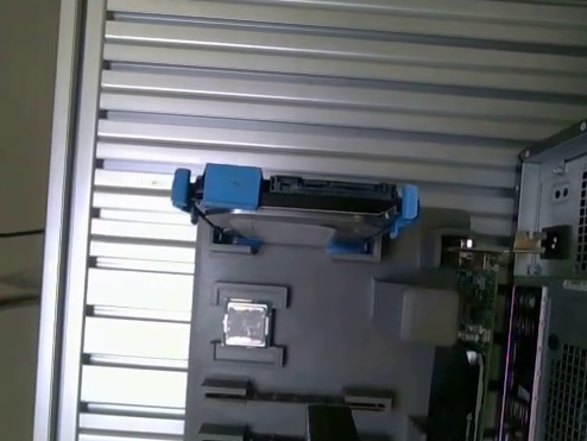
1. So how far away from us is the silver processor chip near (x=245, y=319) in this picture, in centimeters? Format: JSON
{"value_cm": 36}
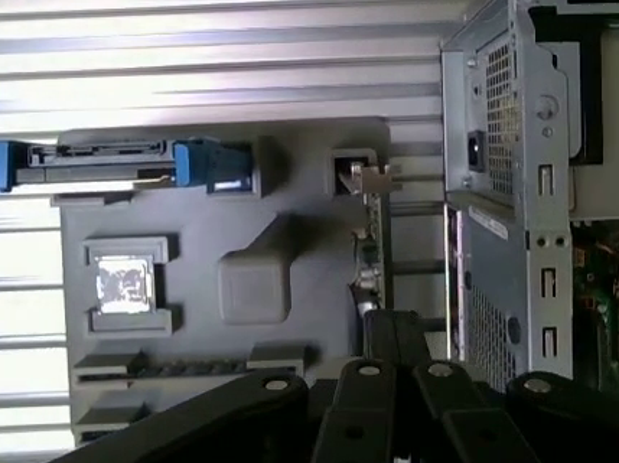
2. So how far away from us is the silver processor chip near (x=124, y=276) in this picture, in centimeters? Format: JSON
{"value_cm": 36}
